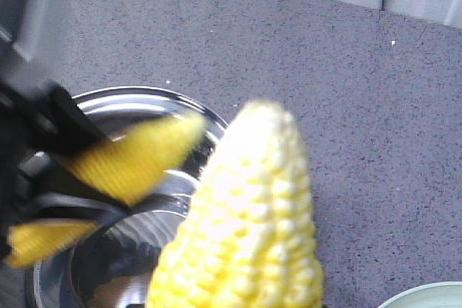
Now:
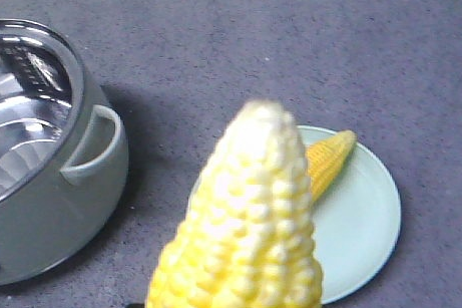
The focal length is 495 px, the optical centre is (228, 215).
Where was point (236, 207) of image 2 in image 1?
moved
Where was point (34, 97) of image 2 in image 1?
hidden
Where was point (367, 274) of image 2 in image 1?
out of view
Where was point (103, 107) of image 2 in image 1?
hidden
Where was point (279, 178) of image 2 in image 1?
moved
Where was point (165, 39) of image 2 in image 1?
[373, 134]
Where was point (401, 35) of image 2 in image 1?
out of view
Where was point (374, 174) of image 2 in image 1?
out of view
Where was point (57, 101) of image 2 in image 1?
hidden
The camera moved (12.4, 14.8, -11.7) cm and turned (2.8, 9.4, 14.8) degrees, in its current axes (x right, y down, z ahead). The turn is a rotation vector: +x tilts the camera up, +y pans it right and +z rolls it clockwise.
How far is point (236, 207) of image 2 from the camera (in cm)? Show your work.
In image 1: it moved, so can't triangulate
Depth: about 9.4 cm
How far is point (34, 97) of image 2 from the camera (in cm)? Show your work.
In image 1: hidden, so can't triangulate
Depth: about 55.8 cm
